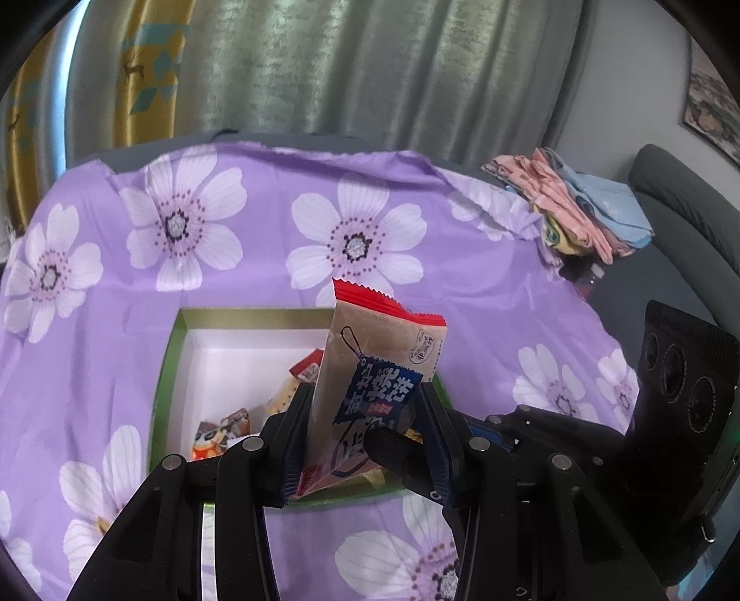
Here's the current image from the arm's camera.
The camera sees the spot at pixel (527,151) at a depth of 96.0cm.
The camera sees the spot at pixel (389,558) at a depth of 19.0cm.
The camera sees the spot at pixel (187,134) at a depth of 57.1cm.
